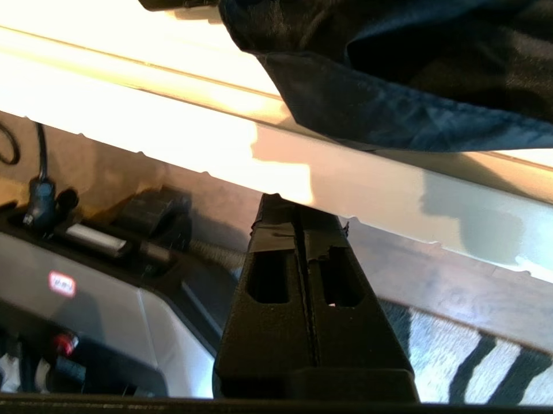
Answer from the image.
Which is at less depth: point (150, 200) or point (133, 178)? Answer: point (150, 200)
Which is at less depth: point (540, 393) or point (118, 344)? Answer: point (118, 344)
Which is at less depth: point (8, 365) or point (78, 165)? Answer: point (8, 365)
Tell me how far into the scene point (389, 264) sits, measured from the camera. Measure in mm. Digits only. Answer: 546
If I drew a straight line from point (78, 165) to point (118, 344), how long would it be? Measure in mm. Digits only. Answer: 369
what's the real distance point (150, 200) to point (540, 393)
Measure in mm. Digits only. Answer: 620
